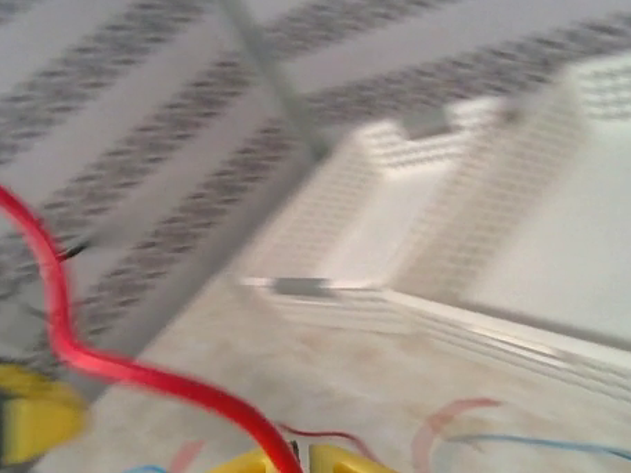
Of the spot at pixel (209,141) and the spot at pixel (368,264), is the latter farther from the camera?

no

Which is the more distant of the spot at pixel (87,270) and the spot at pixel (572,26)?

spot at pixel (87,270)

Of the spot at pixel (277,335) and the spot at pixel (367,381), which is a longer way from the camera?

spot at pixel (277,335)

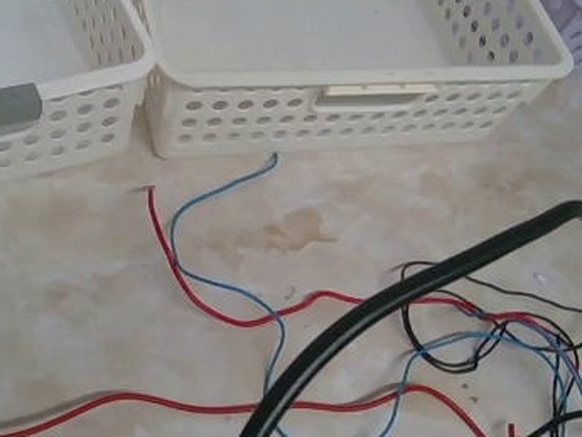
Of the spot at pixel (431,206) and the spot at pixel (409,373), is the latter farther from the camera?

no

Which is the more distant of the spot at pixel (216,5) and the spot at pixel (231,93)?

spot at pixel (216,5)

Of the spot at pixel (530,139) and the spot at pixel (431,238), which is a longer way from the camera?

spot at pixel (530,139)

